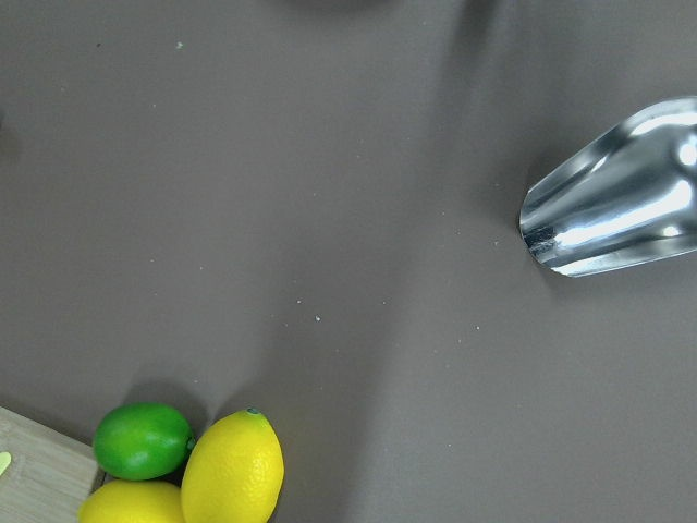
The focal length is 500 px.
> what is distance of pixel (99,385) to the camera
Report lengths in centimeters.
about 40.2 cm
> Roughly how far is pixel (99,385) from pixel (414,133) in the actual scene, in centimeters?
about 31.7 cm
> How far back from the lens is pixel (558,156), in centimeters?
about 36.7 cm
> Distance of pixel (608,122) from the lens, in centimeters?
about 36.4 cm
